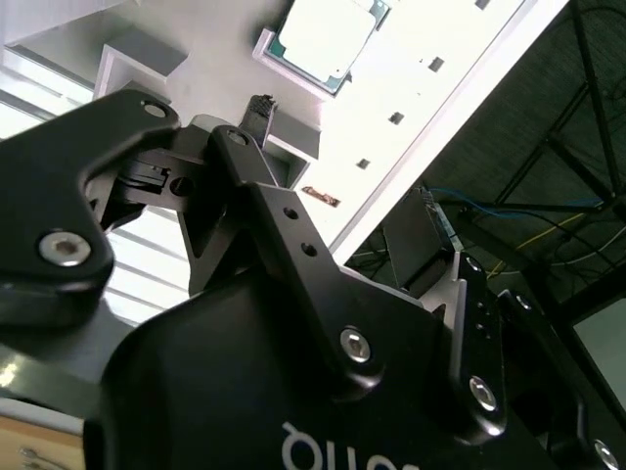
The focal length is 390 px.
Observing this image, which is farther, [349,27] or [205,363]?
[349,27]

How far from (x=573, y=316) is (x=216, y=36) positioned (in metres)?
1.25

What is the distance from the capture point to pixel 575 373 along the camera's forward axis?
0.341 ft

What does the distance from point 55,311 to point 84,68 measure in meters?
0.24

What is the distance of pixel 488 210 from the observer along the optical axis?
117.7 cm

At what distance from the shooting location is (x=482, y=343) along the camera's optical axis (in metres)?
0.09

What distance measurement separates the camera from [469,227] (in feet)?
4.22

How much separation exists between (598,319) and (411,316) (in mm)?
1267

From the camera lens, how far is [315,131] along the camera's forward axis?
0.26 meters

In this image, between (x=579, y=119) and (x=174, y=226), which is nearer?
(x=174, y=226)

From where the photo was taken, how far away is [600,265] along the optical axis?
4.555ft

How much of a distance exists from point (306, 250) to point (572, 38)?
1178 millimetres

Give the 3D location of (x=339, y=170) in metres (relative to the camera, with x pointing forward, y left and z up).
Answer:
(0.284, -0.021, 0.046)

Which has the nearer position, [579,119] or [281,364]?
[281,364]

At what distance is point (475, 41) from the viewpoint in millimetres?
226

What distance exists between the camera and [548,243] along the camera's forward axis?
1.33 meters

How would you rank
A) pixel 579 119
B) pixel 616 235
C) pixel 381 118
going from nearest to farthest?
pixel 381 118 → pixel 579 119 → pixel 616 235

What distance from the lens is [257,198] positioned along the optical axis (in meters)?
0.09

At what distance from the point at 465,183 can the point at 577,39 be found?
45.4 centimetres

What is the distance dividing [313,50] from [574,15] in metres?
1.00

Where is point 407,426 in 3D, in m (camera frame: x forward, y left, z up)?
(0.070, -0.018, -0.035)

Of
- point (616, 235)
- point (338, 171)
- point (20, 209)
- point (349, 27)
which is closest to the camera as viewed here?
point (20, 209)

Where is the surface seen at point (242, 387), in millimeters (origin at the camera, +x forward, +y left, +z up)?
(61, 11, -24)
